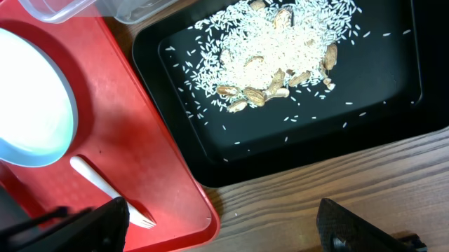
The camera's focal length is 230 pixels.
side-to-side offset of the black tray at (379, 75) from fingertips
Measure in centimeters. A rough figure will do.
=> Right by 16 cm
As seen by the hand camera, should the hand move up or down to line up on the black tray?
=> Up
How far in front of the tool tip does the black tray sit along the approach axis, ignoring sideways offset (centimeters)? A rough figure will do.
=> About 16 cm
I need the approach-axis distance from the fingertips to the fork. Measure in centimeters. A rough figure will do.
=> About 19 cm
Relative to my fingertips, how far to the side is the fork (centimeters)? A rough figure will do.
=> Left by 20 cm
